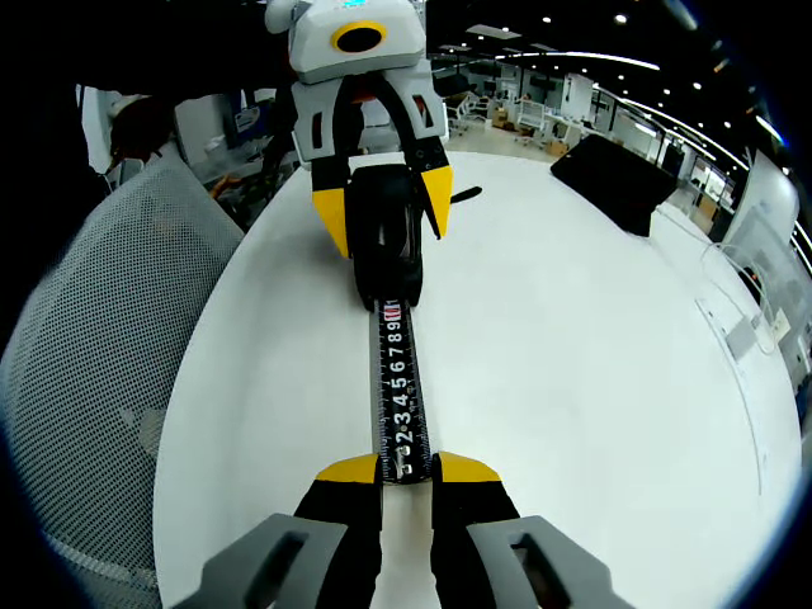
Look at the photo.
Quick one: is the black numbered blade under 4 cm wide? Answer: yep
